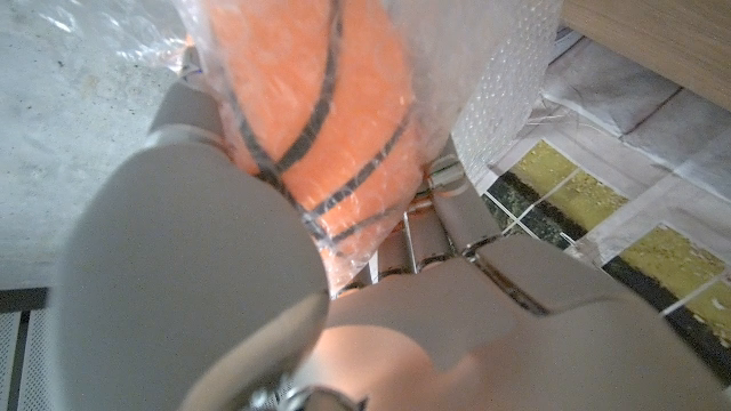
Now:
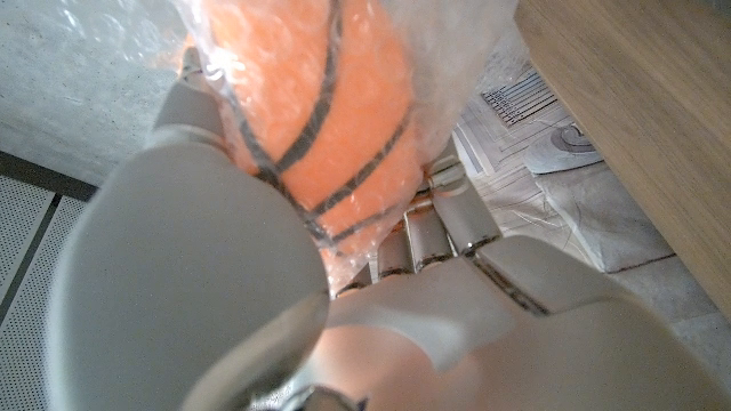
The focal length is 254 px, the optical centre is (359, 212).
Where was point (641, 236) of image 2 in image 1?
[644, 87]
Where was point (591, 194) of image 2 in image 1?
[583, 72]
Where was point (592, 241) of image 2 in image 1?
[601, 113]
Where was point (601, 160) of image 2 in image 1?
[581, 36]
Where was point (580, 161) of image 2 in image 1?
[562, 47]
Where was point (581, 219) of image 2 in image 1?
[584, 98]
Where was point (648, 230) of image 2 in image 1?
[648, 78]
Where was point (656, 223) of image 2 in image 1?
[654, 68]
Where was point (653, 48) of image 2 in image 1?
out of view
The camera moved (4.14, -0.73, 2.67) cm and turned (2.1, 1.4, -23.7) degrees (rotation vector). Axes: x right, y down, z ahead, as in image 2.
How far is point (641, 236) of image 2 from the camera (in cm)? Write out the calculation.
Same point in image 1: (644, 87)
Lens distortion: small, but non-square pixels can throw off triangulation
Depth by eye ≈ 37.8 cm
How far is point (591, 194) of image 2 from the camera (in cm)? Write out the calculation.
Same point in image 1: (583, 72)
Lens distortion: small, but non-square pixels can throw off triangulation
Depth by eye ≈ 42.8 cm
